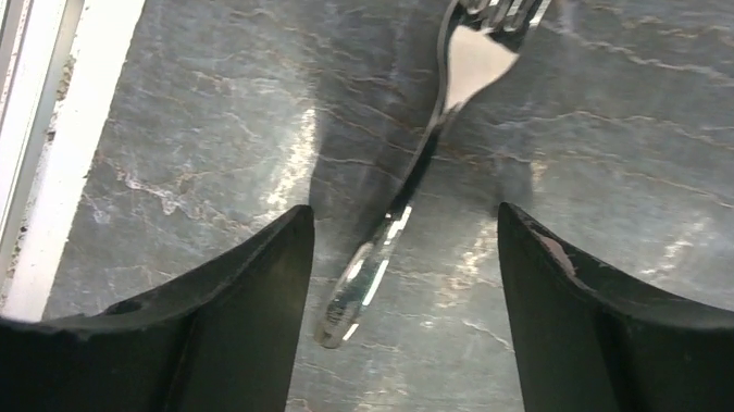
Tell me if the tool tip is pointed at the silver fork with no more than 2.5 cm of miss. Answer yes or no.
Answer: no
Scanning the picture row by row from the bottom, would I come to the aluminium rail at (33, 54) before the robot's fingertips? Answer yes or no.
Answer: no
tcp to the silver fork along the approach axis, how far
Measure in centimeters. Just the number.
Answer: 2.3
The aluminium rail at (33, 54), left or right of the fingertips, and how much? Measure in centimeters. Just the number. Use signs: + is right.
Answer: -11.3
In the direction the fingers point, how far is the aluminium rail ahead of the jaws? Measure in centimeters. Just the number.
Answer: 3.4
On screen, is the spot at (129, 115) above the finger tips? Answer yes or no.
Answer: yes
